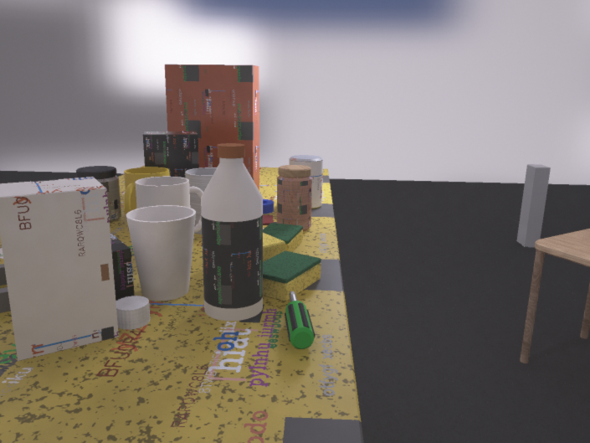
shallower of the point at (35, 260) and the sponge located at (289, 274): The point at (35, 260).
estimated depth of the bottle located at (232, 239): 520 mm.
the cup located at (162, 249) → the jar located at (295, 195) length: 337 mm.
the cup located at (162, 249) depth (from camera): 568 mm.
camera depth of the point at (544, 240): 1680 mm.
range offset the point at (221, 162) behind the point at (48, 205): 82 mm.
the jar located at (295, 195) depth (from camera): 856 mm.
